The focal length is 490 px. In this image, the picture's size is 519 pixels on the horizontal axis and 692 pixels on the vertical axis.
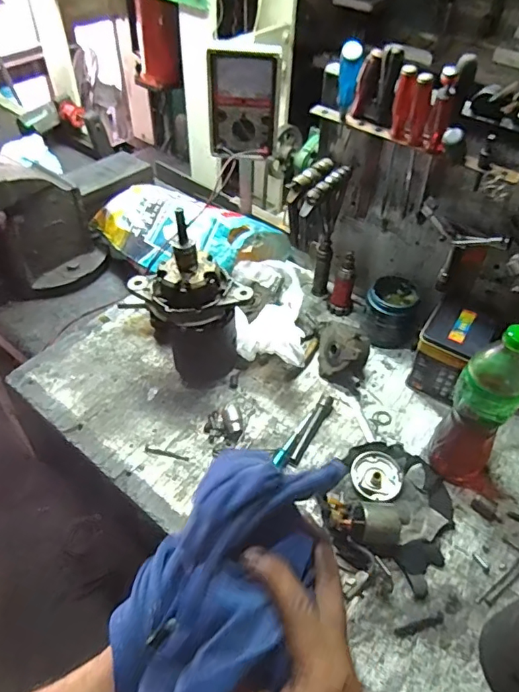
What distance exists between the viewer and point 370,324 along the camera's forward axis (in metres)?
0.874

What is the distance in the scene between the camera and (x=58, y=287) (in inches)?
40.26

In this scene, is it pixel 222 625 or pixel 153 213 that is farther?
pixel 153 213

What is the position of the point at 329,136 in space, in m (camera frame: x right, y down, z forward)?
(0.117, -0.349, 0.815)

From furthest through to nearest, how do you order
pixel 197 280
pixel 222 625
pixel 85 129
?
1. pixel 85 129
2. pixel 197 280
3. pixel 222 625

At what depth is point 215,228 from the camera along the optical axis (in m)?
0.928

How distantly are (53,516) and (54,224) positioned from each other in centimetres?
98.0

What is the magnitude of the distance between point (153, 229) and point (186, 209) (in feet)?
0.291

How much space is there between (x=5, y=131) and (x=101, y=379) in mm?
1182

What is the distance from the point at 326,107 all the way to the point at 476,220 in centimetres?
29.1

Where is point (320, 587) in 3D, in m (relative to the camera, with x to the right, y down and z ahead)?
(0.042, 0.167, 0.338)

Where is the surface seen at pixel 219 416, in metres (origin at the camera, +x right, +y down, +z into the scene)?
(-0.064, 0.113, 0.786)

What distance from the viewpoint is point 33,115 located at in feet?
4.607

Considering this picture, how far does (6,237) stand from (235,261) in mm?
427

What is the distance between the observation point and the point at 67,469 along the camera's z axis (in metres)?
1.606

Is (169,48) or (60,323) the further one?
(169,48)

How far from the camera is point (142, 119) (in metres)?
1.955

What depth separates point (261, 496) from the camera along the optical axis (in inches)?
12.64

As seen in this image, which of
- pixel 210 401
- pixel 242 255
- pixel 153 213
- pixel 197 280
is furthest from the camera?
pixel 153 213

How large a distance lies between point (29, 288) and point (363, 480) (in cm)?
75.2

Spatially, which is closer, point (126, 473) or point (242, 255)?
point (126, 473)

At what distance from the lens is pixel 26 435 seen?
1.621m

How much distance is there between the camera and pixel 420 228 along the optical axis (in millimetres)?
818
